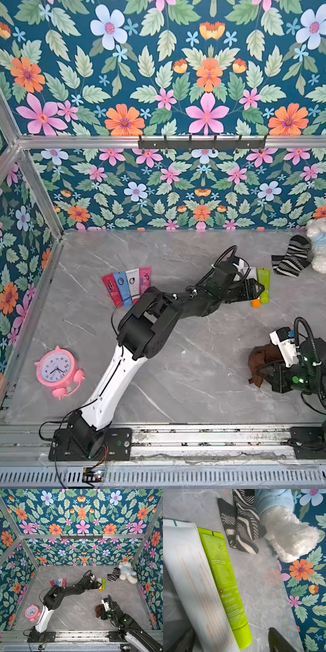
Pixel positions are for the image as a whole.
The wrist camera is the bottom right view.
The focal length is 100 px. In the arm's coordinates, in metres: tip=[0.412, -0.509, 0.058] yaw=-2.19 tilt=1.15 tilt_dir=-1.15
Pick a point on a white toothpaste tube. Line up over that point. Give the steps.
White toothpaste tube: pixel (194, 586)
Spot straight below the gripper: (228, 632)
Gap right in the picture: about -0.040 m
Gap up in the picture: about 0.035 m
Picture right, in the arm's axes = (cos(yaw), sin(yaw)) = (cos(-2.19), sin(-2.19)) = (-0.580, -0.814)
Picture up, in the arm's axes = (-sin(yaw), cos(yaw)) = (0.814, -0.580)
Move = gap right * picture right + gap up * picture up = -0.040 * (-0.580, -0.814) + 0.035 * (0.814, -0.580) = (0.052, 0.012) m
Target = tip + move = (0.412, -0.509) + (0.052, 0.012) = (0.464, -0.497) m
Length of the move = sqrt(0.052^2 + 0.012^2) = 0.053 m
Lined up before the move (within 0.02 m)? 0.053 >= 0.02, so no
